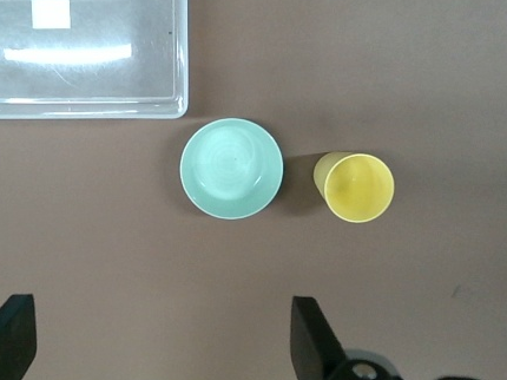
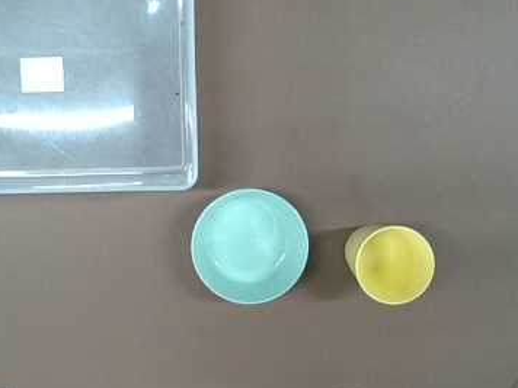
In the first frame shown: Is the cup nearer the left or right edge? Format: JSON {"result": "right"}
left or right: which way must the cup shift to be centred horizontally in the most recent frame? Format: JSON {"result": "left"}
